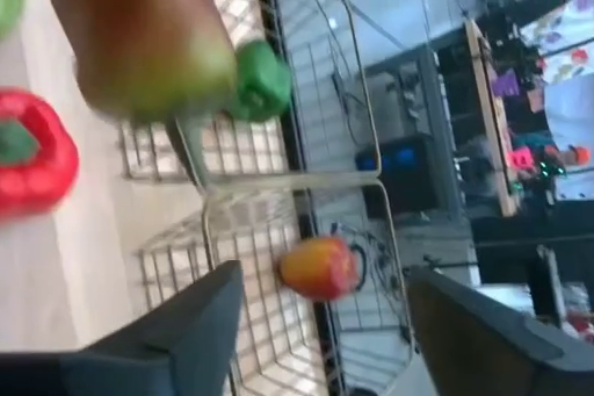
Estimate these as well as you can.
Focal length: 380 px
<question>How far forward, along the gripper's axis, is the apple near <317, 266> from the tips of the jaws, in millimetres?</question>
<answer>~272mm.</answer>
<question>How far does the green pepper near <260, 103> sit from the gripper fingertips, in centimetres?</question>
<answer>~32.3cm.</answer>
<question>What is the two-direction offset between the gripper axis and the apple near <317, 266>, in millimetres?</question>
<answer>16mm to the right and 148mm down.</answer>
